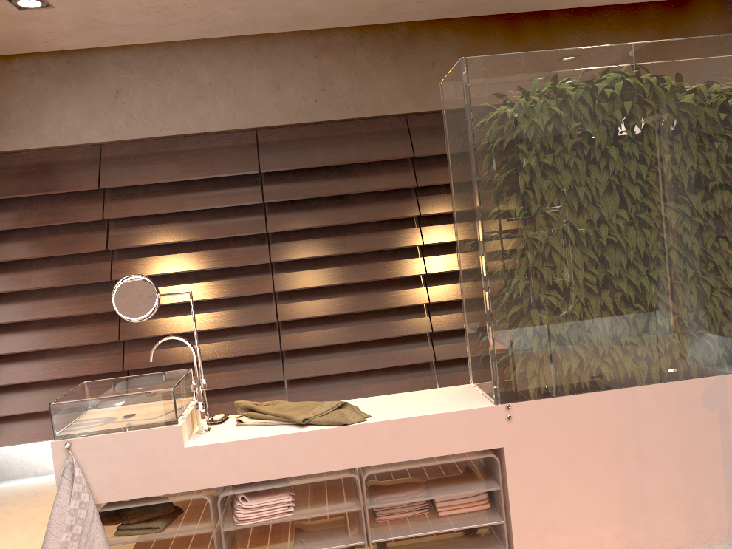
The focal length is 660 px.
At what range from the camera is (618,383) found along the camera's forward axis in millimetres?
2319

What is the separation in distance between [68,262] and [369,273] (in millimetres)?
1887

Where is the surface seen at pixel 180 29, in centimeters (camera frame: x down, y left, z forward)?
(-137, 104, 367)

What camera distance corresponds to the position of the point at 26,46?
12.1 ft

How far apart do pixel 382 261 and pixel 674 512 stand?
234 cm

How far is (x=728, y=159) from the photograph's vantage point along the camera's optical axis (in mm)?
2311

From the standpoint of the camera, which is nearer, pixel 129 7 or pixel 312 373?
pixel 129 7

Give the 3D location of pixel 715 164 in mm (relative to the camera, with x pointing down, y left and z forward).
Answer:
(-389, -1234, 2308)

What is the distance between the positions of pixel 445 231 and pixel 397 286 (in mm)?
473

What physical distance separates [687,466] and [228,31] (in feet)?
10.5

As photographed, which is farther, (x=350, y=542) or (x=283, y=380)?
(x=283, y=380)

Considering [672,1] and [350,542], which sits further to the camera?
[672,1]

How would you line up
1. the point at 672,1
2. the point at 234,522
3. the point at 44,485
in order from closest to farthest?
1. the point at 234,522
2. the point at 44,485
3. the point at 672,1

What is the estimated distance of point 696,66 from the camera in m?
2.28

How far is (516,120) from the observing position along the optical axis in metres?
2.24

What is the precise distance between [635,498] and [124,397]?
5.98 feet

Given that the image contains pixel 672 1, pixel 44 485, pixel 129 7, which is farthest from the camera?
pixel 672 1

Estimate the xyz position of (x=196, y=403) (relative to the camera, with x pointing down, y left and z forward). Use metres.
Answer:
(0.46, 0.61, 2.35)

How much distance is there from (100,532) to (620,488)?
70.5 inches

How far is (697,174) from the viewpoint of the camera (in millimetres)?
2303

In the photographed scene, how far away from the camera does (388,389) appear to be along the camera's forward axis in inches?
168

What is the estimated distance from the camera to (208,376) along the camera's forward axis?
164 inches

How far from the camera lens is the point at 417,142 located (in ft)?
13.9
